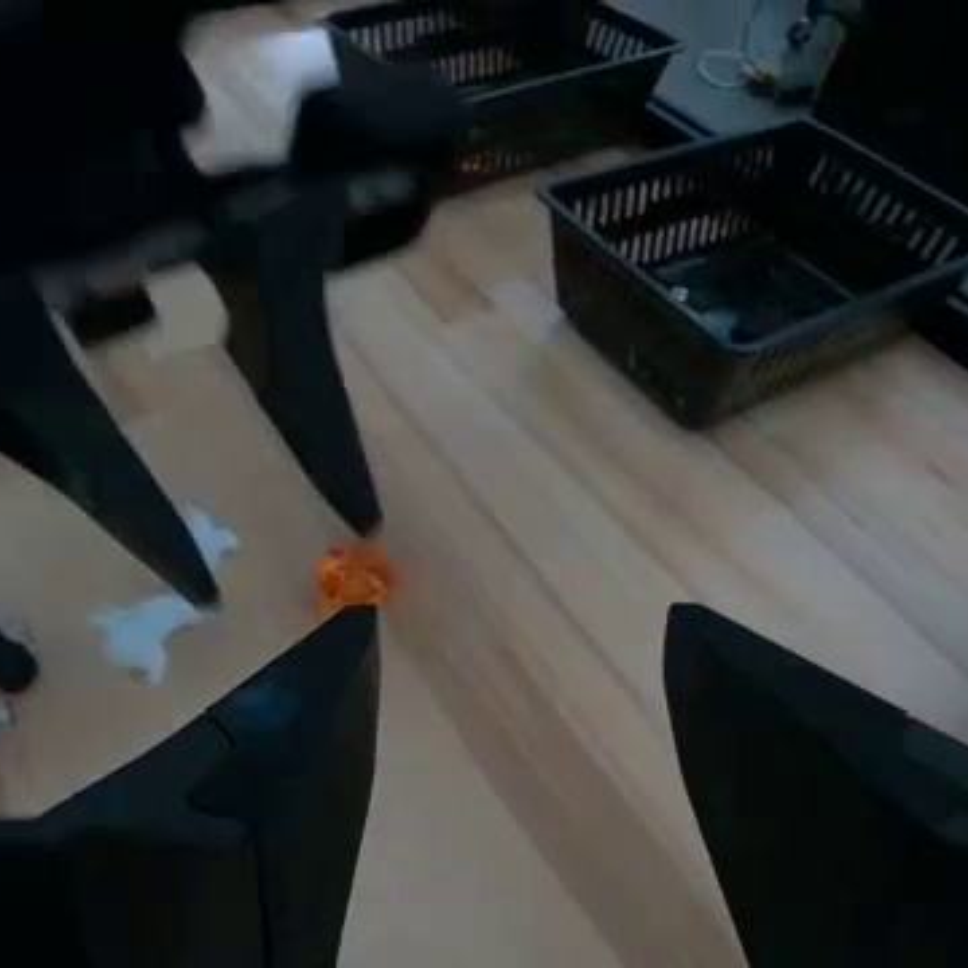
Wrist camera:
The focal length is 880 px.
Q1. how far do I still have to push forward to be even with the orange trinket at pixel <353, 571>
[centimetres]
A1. 14.7 cm

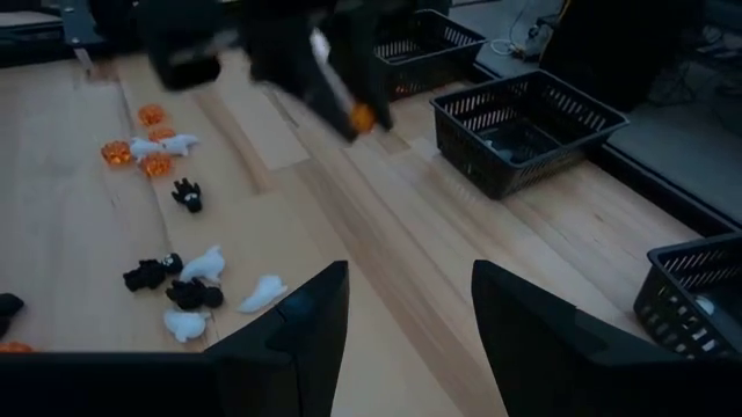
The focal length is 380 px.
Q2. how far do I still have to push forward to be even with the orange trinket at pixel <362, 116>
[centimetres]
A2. 15.4 cm

